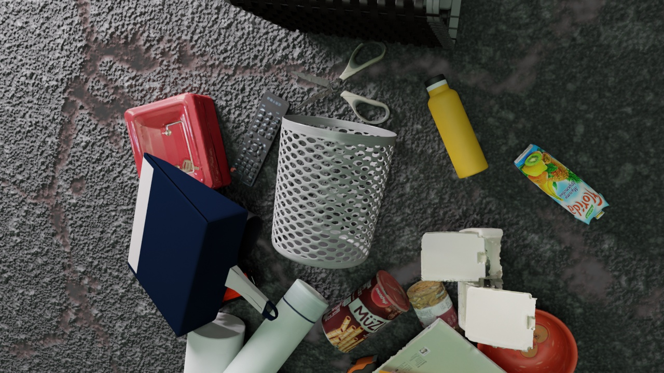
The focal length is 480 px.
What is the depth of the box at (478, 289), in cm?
59.9
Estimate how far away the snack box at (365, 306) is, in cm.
72.2
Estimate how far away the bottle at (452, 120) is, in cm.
66.2
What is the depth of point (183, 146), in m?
0.716
